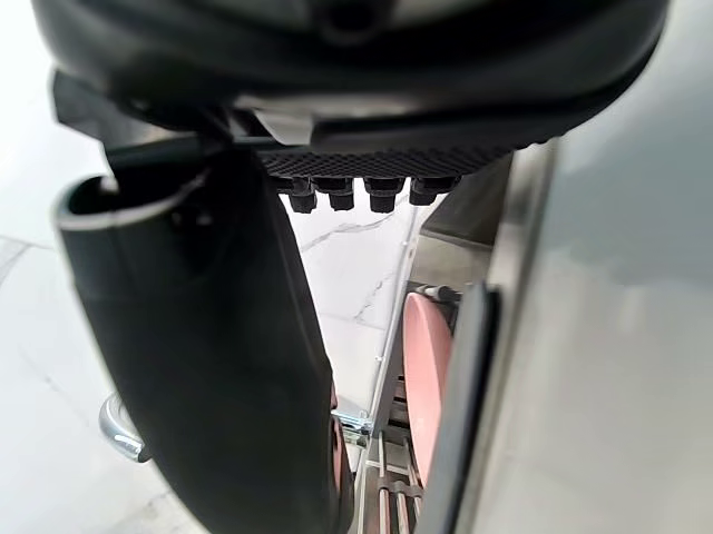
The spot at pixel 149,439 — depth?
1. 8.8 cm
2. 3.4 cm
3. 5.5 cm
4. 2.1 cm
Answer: 3
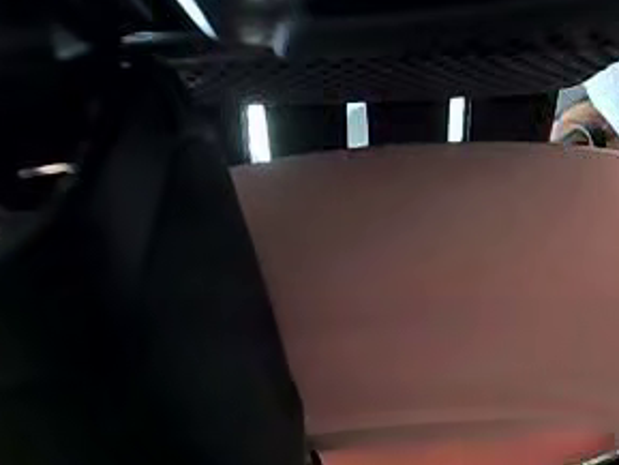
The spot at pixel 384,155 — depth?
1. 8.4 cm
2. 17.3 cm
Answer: 1
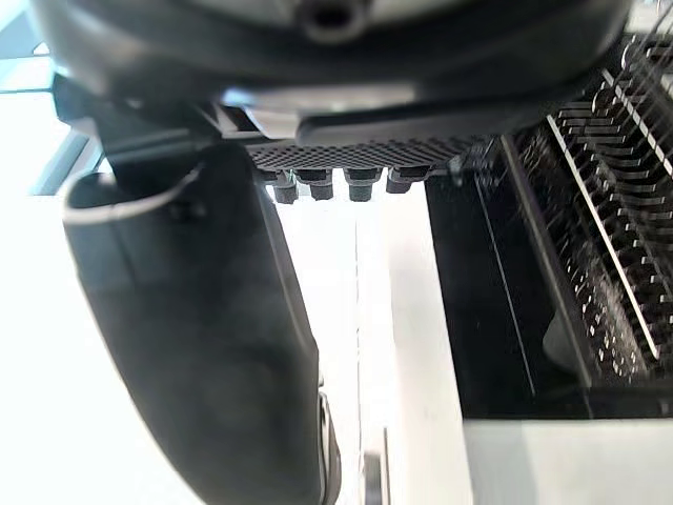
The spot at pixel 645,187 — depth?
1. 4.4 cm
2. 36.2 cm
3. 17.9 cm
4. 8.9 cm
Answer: 2
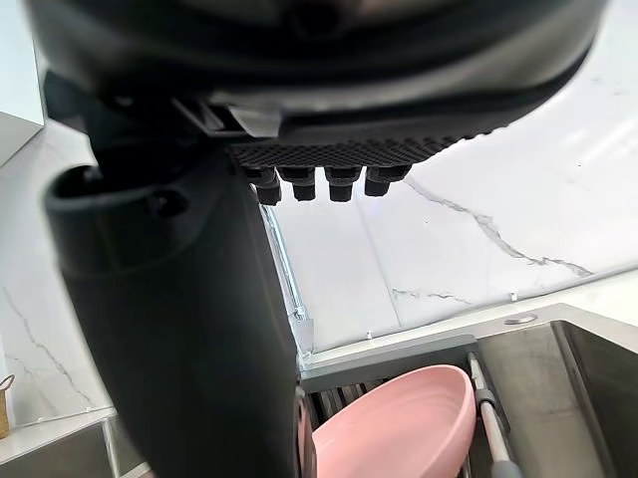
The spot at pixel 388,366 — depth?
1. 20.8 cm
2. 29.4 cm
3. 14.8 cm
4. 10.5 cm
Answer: 2
